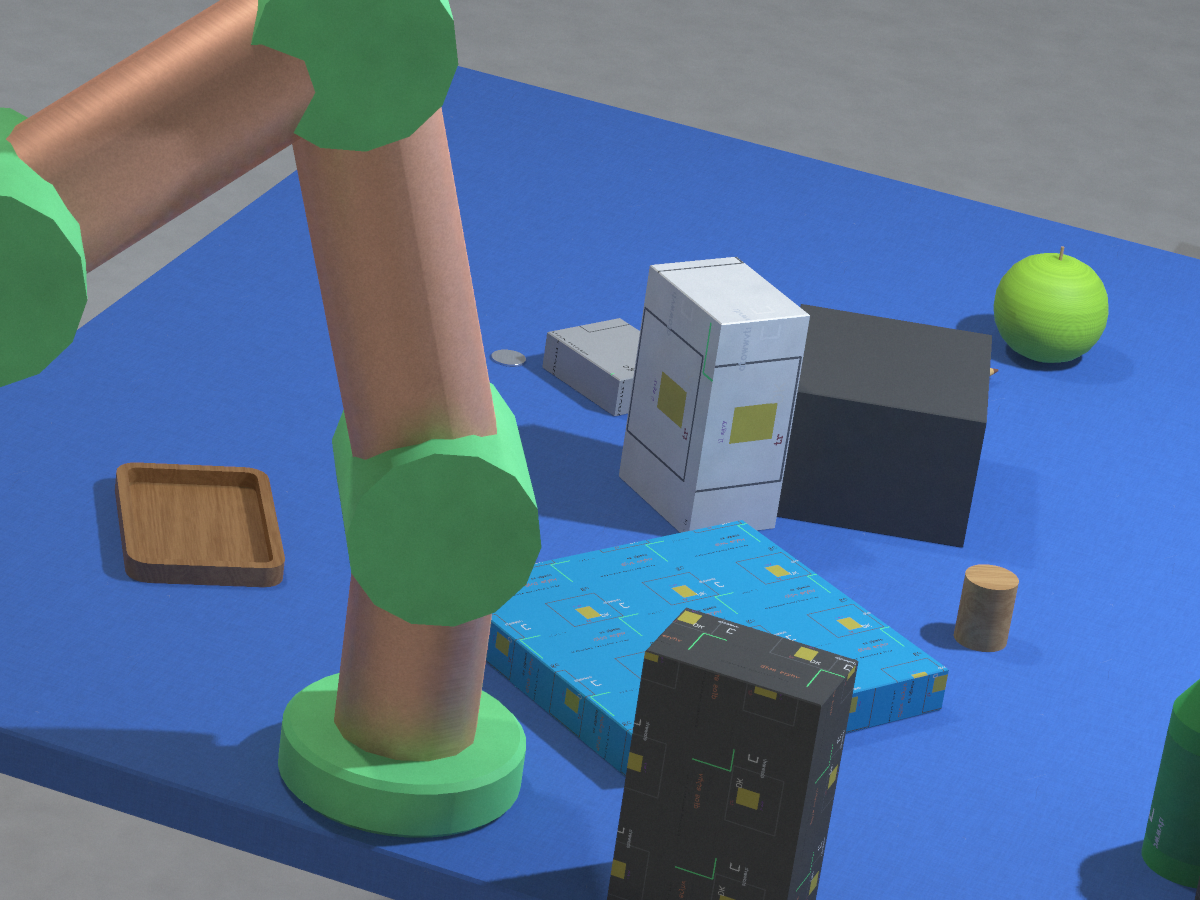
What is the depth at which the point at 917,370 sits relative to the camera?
279.5 cm

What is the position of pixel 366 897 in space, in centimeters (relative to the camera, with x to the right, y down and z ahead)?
(-20.3, 39.0, 362.2)

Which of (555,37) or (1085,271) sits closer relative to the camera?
(1085,271)

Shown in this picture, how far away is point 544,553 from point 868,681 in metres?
0.27

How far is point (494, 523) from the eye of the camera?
2.28m

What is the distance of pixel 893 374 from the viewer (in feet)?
9.13

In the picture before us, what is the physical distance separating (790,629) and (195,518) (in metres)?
0.39

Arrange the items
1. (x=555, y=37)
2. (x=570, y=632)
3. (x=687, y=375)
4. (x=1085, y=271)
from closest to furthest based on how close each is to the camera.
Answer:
(x=570, y=632)
(x=687, y=375)
(x=1085, y=271)
(x=555, y=37)

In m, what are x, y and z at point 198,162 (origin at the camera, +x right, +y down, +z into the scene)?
(-0.205, -0.147, 2.125)

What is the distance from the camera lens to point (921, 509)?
2766mm

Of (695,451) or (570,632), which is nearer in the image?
(570,632)

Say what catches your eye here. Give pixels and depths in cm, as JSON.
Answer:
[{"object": "coin", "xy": [508, 358], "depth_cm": 294.9}]

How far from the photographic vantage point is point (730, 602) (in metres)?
2.60

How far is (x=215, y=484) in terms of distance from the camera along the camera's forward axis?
8.883ft

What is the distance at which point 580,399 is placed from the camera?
2908 millimetres

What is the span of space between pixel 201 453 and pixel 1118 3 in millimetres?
3537

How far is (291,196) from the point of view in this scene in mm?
3169

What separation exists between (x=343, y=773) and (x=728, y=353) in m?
0.47
